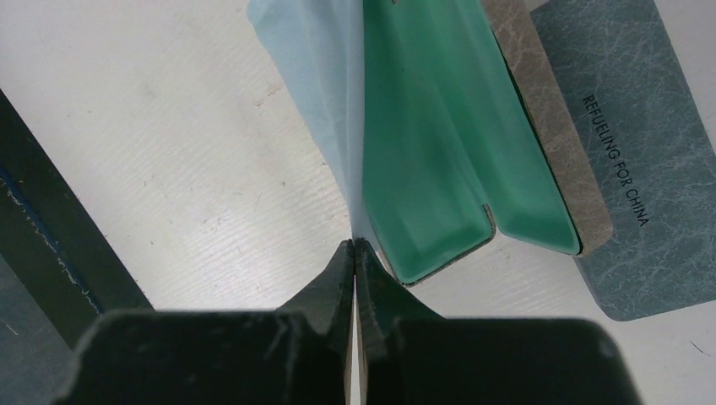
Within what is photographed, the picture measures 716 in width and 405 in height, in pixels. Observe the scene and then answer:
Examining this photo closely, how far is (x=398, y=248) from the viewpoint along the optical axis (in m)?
0.203

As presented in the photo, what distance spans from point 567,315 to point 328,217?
0.168 meters

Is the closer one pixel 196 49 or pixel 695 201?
pixel 695 201

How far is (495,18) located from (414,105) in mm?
65

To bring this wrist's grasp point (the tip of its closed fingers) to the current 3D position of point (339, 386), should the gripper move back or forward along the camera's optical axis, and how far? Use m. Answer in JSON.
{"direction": "back", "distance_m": 0.091}

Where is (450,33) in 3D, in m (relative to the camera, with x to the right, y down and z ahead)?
(0.039, -0.074, 0.156)

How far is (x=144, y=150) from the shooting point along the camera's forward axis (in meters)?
0.273

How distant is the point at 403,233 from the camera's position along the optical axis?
202 millimetres

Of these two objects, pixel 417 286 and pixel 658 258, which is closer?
pixel 658 258

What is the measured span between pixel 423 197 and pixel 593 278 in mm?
94

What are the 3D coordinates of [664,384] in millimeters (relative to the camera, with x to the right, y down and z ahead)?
(187, 109, 221)

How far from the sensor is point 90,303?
33.4 cm

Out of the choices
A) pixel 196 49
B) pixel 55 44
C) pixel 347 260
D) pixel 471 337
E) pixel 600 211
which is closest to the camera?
pixel 471 337

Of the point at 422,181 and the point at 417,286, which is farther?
the point at 417,286

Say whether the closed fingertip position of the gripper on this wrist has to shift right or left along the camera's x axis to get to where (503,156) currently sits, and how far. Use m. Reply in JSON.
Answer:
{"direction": "right", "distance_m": 0.066}

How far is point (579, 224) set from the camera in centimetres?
14.2

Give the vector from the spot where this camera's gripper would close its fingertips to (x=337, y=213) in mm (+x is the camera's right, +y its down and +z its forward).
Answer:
(-13, -12, 97)

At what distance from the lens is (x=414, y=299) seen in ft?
0.277

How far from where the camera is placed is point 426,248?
203 mm

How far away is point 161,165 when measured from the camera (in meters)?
0.272

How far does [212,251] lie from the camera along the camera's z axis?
282 millimetres

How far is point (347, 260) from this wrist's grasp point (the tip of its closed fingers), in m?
0.033

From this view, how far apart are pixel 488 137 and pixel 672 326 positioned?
167mm

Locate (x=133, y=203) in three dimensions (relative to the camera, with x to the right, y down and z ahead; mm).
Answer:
(-180, -2, 289)

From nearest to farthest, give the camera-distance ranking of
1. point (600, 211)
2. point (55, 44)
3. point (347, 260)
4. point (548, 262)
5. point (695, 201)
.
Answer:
1. point (347, 260)
2. point (600, 211)
3. point (695, 201)
4. point (548, 262)
5. point (55, 44)

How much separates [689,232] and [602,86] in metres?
0.079

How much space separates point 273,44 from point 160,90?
0.316 feet
